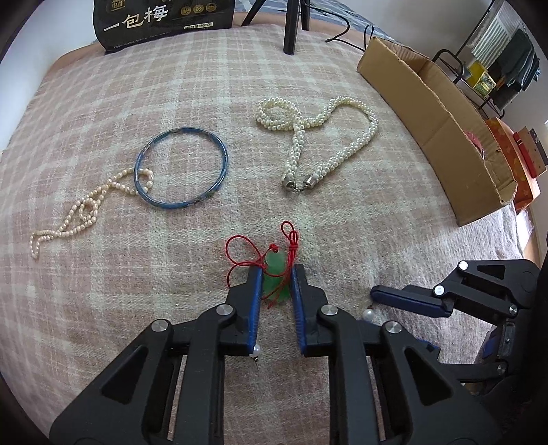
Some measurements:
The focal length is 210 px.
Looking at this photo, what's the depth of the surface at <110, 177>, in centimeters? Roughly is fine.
12
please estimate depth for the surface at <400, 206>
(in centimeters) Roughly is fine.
15
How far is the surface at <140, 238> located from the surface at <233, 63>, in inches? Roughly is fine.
8
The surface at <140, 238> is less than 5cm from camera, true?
No
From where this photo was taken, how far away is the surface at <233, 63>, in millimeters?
188
